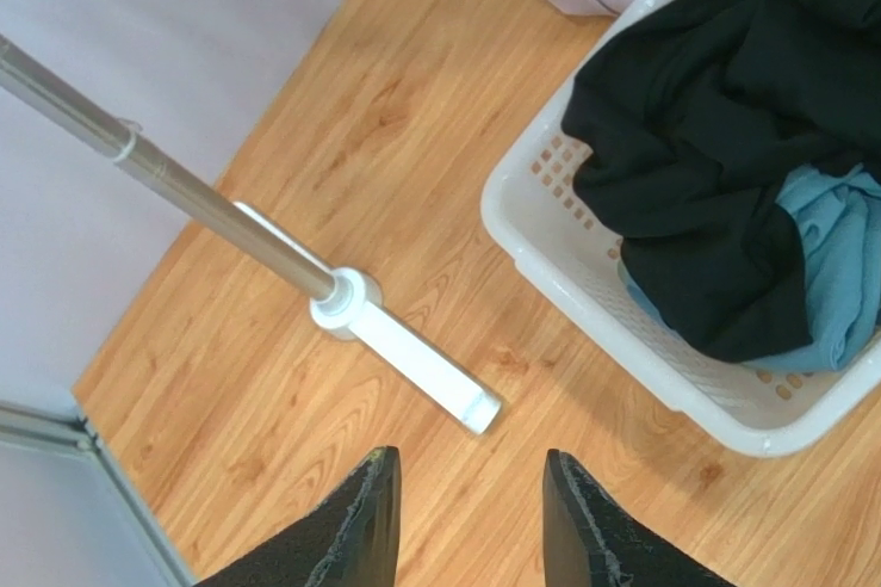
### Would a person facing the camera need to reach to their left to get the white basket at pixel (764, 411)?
yes

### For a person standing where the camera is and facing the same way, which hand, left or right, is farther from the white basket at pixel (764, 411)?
left

